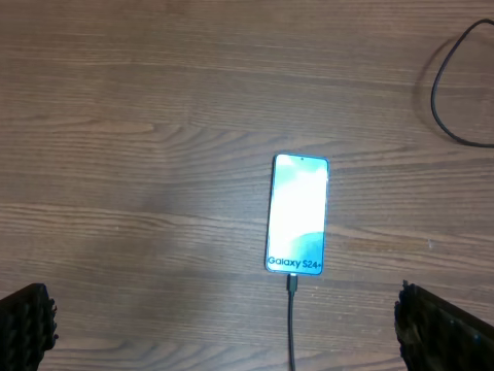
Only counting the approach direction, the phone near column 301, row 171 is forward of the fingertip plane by 35 centimetres.
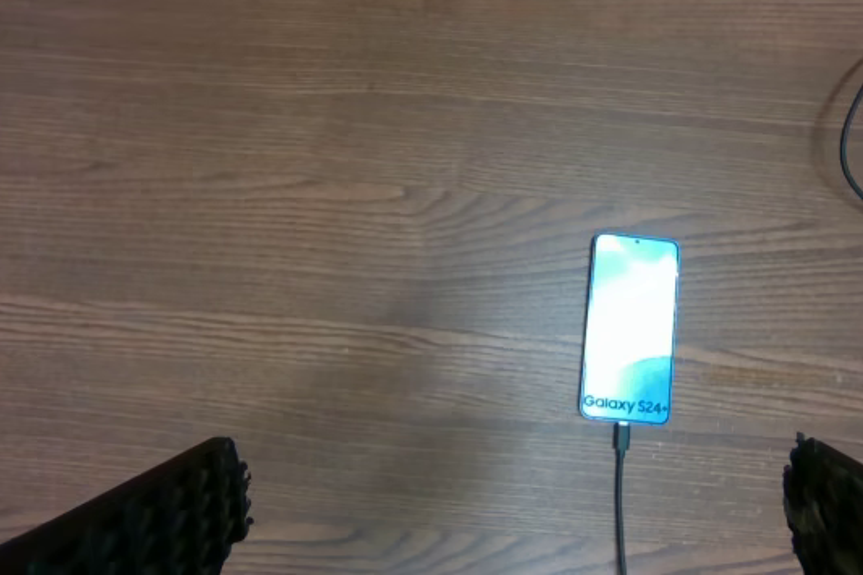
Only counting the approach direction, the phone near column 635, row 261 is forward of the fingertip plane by 35 centimetres.
